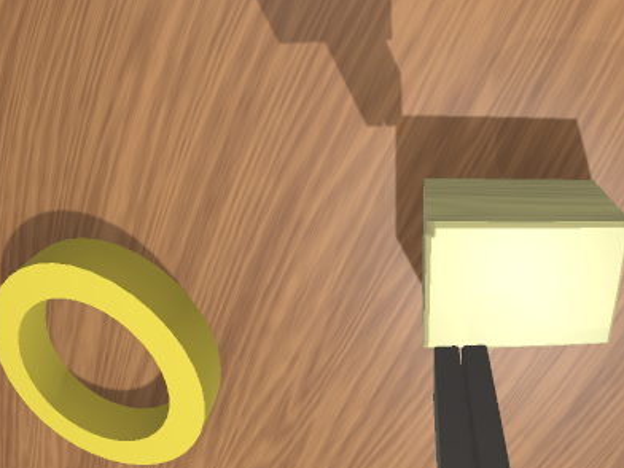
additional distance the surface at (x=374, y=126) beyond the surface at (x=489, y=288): 2.9 cm
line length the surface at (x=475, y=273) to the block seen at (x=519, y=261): 1.3 cm
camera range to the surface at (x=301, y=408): 24.4 cm
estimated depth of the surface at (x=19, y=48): 19.9 cm
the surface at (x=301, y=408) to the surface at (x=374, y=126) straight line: 13.1 cm
